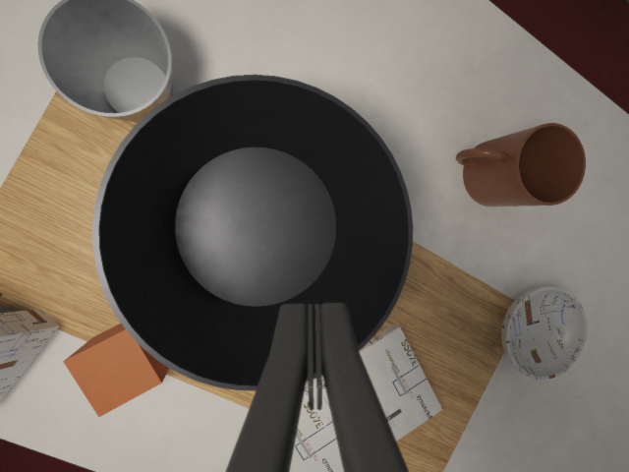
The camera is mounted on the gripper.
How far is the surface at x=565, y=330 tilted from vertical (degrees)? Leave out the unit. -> 47
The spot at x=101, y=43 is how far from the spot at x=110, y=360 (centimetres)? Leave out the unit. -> 29.6
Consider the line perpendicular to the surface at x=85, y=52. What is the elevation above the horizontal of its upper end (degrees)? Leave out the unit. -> 12
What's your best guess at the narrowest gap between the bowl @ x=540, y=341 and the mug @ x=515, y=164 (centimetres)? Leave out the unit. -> 11.1
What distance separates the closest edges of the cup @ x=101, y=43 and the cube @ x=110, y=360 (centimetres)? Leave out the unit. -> 18.6
